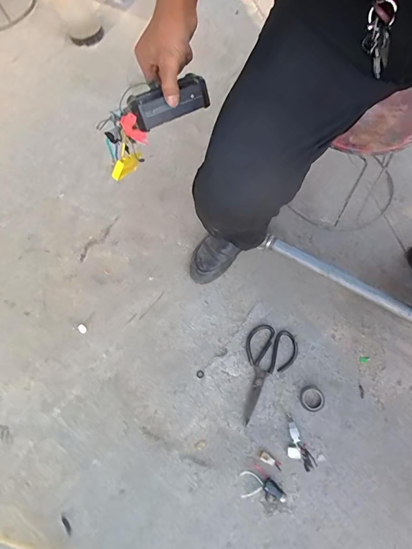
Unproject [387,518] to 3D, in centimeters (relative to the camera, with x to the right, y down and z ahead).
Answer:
(34.2, 45.8, 60.5)

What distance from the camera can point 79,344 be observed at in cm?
82.4

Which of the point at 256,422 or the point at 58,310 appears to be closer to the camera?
the point at 256,422

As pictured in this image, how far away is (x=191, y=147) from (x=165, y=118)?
1.716ft

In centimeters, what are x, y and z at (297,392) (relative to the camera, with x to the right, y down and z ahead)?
(20.1, 25.7, 71.8)

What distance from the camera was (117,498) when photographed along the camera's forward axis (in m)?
0.68

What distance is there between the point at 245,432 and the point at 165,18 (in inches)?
28.84

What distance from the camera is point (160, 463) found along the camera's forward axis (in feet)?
2.30

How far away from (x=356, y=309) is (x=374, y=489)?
366 millimetres

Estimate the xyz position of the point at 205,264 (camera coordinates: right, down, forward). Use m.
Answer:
(0.001, -0.024, 0.843)

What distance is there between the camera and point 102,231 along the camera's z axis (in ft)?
3.12

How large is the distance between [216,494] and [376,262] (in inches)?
24.97

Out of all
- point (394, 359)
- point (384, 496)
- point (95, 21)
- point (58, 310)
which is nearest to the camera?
point (384, 496)

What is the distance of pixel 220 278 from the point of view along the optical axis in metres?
0.84

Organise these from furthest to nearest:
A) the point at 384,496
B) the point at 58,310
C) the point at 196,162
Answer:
1. the point at 196,162
2. the point at 58,310
3. the point at 384,496

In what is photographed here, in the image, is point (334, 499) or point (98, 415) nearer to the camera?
point (334, 499)

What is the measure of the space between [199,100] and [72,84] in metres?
0.90

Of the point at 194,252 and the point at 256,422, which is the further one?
the point at 194,252

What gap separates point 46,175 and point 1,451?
0.74m

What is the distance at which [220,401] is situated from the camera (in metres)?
0.73

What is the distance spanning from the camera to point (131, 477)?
27.32 inches

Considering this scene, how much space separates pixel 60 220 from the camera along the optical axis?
0.98 m

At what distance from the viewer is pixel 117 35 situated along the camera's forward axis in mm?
1357
